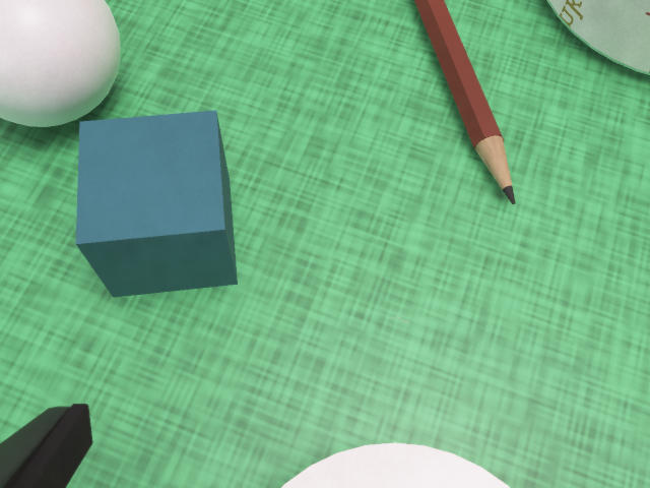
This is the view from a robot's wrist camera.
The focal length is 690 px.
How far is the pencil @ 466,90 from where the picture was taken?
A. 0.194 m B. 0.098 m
A

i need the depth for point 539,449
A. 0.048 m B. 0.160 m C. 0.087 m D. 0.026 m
B

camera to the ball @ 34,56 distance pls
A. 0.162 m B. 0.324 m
A

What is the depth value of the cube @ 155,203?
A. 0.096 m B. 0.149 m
B

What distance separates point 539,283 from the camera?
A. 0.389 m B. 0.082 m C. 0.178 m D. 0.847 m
C

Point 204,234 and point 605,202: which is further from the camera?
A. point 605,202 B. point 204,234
A

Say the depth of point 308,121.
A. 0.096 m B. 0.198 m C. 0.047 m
B

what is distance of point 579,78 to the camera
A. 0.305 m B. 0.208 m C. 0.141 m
B

